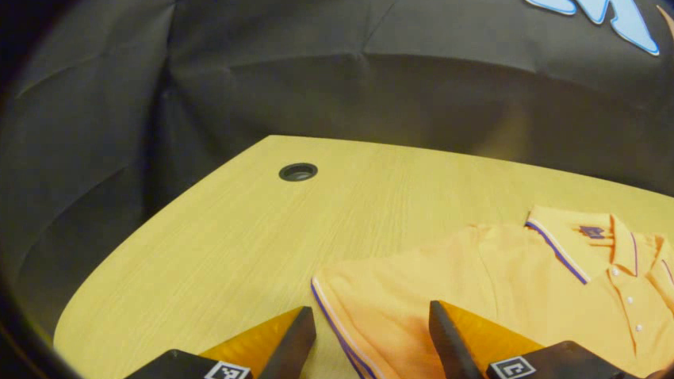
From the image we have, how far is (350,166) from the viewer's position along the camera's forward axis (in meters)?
0.386

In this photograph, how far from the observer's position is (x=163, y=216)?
0.909ft

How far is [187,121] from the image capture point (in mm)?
625

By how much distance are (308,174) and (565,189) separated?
42.1cm

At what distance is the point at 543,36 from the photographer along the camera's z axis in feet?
0.818

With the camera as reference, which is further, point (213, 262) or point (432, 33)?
point (432, 33)

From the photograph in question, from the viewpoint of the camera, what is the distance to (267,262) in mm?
214

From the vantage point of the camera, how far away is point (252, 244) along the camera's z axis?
23.6 cm

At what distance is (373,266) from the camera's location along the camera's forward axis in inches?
8.07

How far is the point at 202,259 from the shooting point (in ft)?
0.700

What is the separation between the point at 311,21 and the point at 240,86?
0.756ft

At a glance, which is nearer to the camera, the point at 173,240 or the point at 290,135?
the point at 173,240

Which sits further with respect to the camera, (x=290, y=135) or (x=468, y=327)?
(x=290, y=135)

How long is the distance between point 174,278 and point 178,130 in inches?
25.33

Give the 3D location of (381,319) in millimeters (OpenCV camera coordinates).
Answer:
(28, 104, 156)

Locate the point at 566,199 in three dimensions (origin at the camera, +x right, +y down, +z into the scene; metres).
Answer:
(0.344, 0.015, 0.267)

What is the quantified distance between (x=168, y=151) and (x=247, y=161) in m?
0.489

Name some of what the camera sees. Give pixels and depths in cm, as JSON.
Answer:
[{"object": "orange polo shirt", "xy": [543, 282], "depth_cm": 15.5}, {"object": "wooden table", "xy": [220, 252], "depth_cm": 22.4}]
